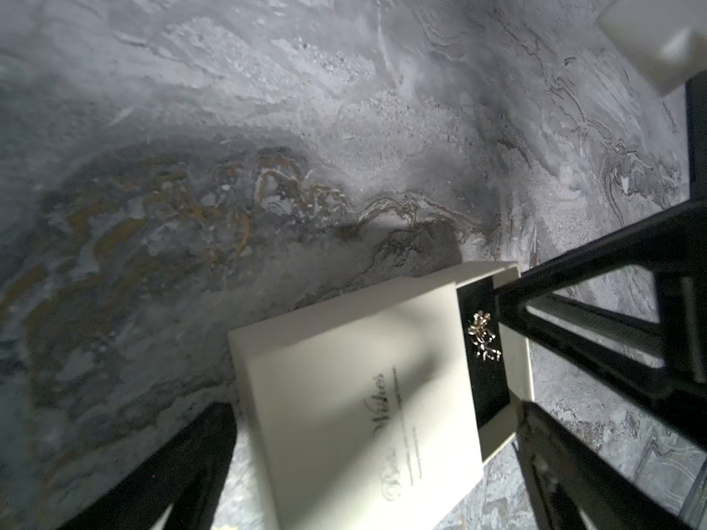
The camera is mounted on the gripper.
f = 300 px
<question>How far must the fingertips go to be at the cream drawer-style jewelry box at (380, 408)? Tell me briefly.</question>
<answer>The gap is 0.4 cm.</answer>
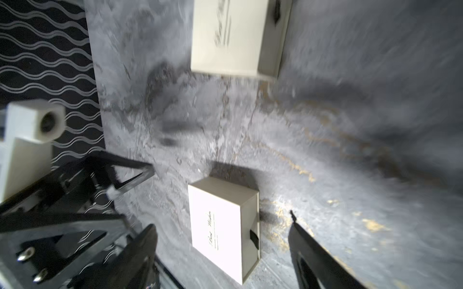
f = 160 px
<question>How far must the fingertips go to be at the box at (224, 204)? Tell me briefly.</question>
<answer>The gap is 7.0 cm.</answer>
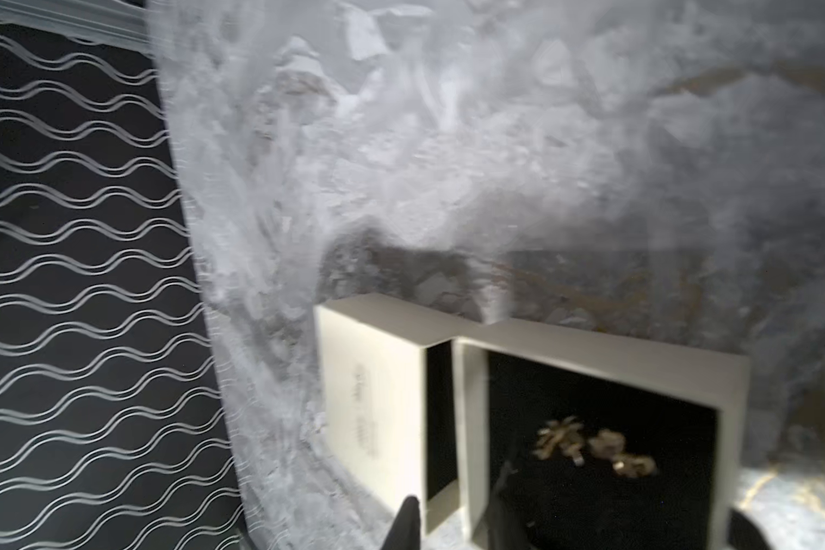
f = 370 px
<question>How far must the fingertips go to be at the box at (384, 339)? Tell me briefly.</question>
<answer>The gap is 6.9 cm.</answer>
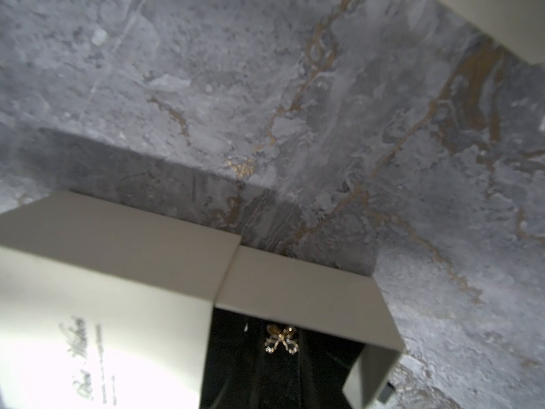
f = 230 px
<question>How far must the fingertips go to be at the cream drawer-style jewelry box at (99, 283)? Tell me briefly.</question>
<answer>The gap is 6.7 cm.</answer>
